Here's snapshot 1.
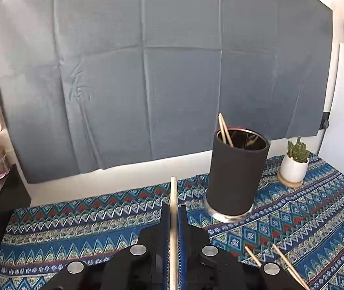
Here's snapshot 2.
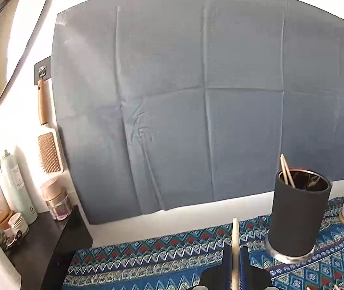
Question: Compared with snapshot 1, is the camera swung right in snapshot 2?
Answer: No

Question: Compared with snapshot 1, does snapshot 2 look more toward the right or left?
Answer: Left

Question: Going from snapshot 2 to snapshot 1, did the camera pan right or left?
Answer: Right

